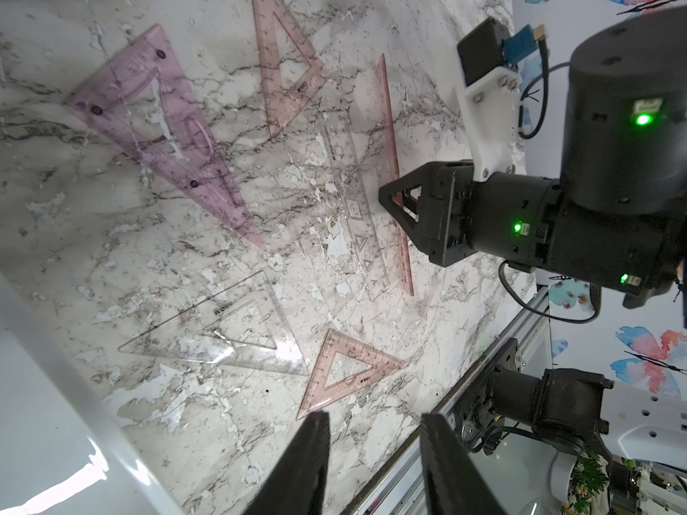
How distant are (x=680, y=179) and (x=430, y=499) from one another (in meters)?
0.139

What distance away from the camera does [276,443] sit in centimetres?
22.1

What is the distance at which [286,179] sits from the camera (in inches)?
8.93

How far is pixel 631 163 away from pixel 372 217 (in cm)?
19.9

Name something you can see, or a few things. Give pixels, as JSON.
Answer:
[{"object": "white box", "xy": [25, 356]}]

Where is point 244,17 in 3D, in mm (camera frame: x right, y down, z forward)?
(-66, -153, 207)

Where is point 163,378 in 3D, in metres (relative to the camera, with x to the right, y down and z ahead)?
(-0.103, 0.066, 0.179)

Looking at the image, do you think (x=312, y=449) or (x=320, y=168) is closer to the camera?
(x=312, y=449)

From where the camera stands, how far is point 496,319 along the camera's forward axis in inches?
17.84

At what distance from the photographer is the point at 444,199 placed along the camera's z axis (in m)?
0.184

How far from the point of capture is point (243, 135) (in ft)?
0.678

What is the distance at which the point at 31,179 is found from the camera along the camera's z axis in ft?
0.489

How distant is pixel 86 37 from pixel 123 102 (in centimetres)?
2.9

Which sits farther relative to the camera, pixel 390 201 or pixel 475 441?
pixel 475 441

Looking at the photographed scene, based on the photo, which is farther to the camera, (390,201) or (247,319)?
(390,201)

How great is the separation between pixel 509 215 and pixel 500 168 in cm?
4.5

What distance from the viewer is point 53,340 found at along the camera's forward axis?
153mm

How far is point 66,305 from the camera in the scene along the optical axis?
0.156 m
